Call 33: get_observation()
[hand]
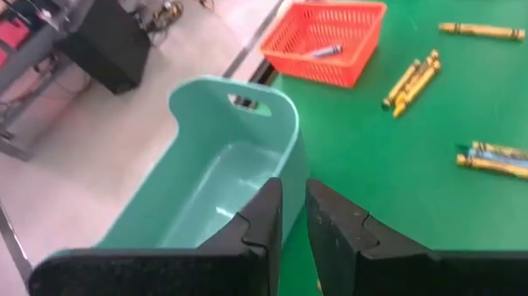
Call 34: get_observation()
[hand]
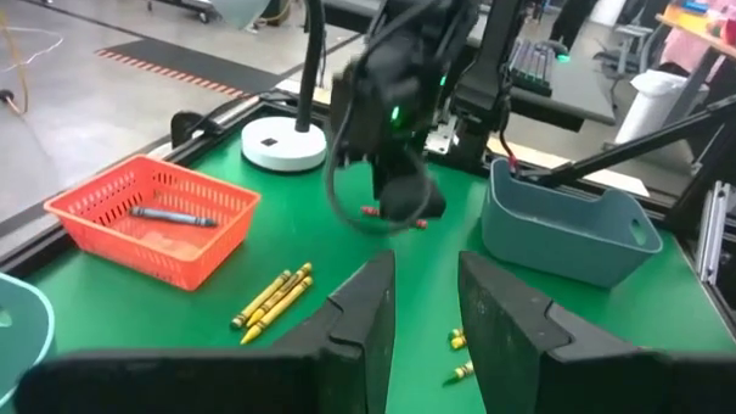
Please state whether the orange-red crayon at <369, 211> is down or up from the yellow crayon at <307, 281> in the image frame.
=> up
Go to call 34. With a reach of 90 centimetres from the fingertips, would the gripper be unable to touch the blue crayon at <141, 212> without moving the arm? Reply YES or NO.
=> NO.
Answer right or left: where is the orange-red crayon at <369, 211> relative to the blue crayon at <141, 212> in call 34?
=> right
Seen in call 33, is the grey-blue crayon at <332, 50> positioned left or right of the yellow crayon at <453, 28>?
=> left
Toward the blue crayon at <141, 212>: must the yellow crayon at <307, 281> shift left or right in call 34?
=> left
